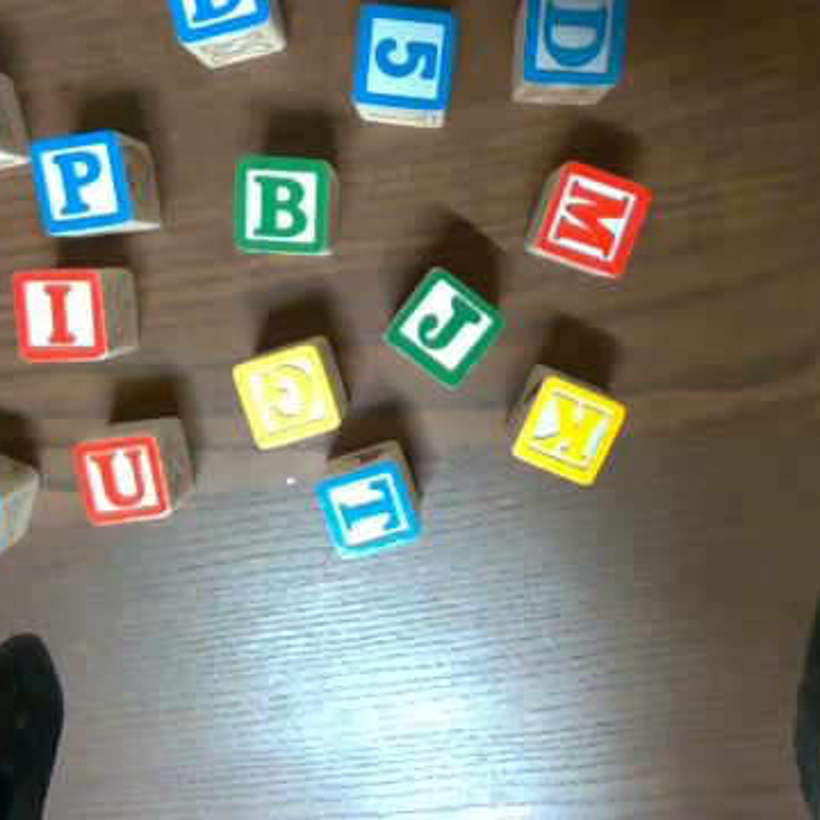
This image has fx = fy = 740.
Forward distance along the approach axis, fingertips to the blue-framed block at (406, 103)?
roughly 0.181 metres
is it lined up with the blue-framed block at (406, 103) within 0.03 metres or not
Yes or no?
no
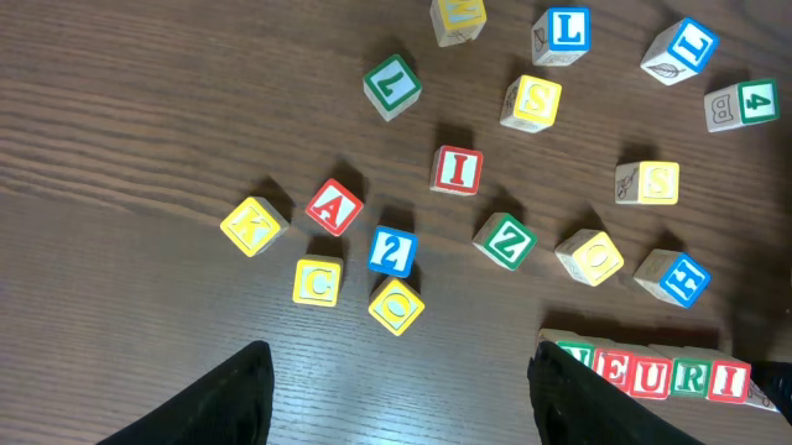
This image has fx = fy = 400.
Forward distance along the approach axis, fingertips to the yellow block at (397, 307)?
roughly 0.153 metres
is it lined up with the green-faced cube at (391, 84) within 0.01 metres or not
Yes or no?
no
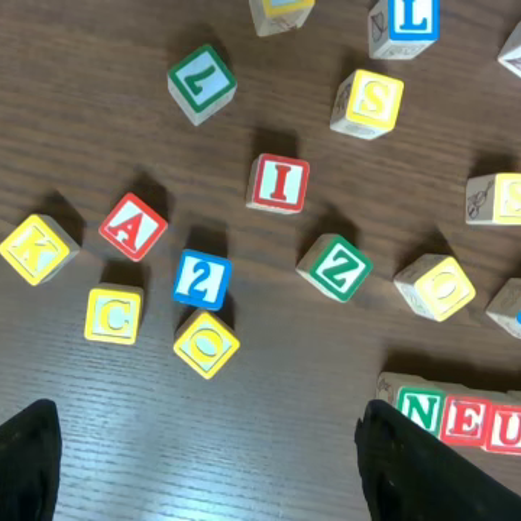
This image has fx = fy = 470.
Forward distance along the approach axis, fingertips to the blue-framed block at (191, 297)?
roughly 0.165 metres
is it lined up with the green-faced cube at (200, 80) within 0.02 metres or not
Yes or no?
no
